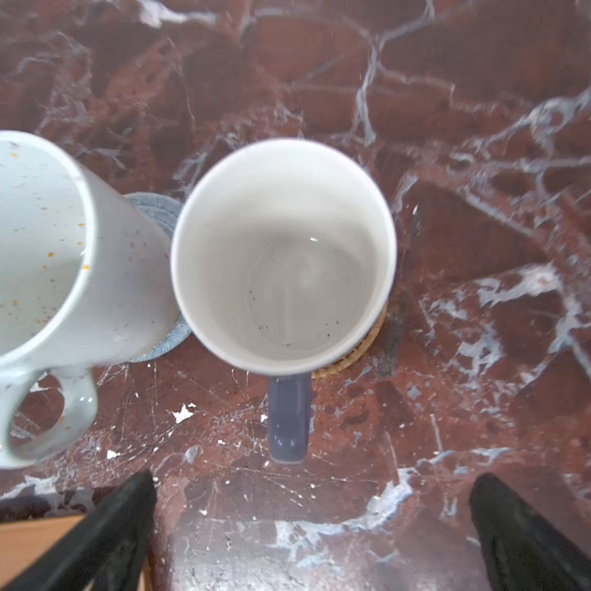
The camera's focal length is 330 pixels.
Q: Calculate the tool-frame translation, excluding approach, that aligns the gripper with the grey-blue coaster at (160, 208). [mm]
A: Move the gripper 101 mm left and 34 mm up.
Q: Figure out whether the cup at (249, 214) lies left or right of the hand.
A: Hmm, left.
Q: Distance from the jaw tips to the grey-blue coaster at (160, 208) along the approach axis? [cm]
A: Something like 17.7 cm.
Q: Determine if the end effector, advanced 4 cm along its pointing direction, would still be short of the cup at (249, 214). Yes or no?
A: yes
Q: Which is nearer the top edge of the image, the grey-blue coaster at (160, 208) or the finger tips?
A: The grey-blue coaster at (160, 208) is closer to the top edge than the finger tips.
